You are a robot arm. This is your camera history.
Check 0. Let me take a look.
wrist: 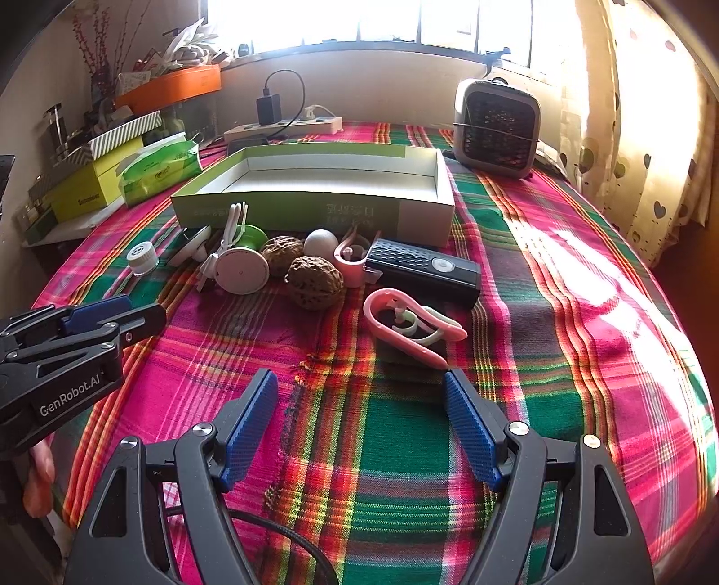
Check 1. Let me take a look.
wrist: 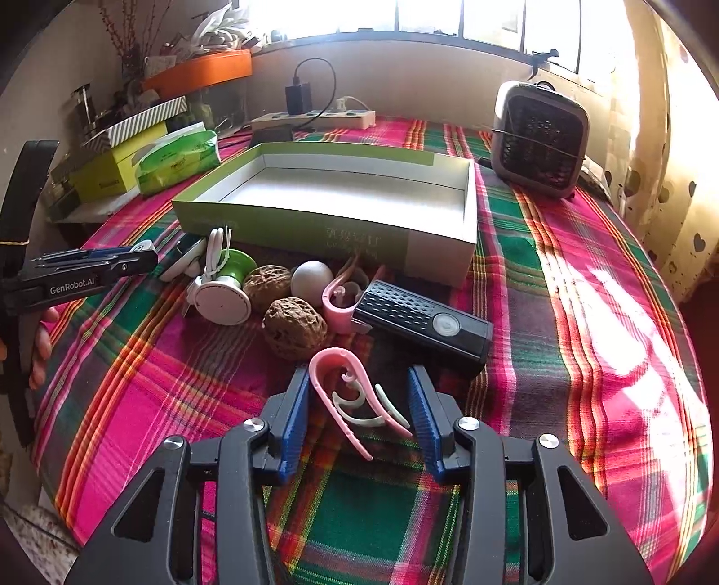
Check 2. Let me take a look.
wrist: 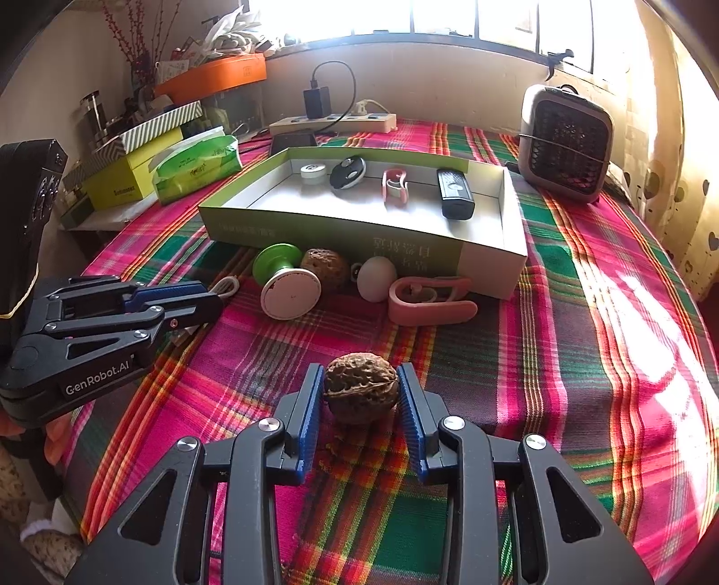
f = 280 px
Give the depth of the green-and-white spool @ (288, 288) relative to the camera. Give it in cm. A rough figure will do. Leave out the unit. 14
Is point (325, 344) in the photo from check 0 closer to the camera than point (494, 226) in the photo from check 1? yes
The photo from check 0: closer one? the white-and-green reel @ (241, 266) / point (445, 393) point (445, 393)
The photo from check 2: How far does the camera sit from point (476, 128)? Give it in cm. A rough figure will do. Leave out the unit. 49
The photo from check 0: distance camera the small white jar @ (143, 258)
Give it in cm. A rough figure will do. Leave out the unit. 17
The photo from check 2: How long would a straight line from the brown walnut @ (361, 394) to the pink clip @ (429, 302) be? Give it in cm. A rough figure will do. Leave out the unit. 7
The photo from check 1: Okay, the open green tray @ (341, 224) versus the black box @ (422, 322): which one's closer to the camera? black box
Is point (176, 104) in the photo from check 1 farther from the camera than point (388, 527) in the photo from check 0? yes
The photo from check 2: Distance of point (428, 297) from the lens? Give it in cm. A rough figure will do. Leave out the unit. 15
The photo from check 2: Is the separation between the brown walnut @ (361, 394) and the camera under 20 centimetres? yes
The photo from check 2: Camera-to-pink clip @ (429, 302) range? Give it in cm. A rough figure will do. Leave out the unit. 14
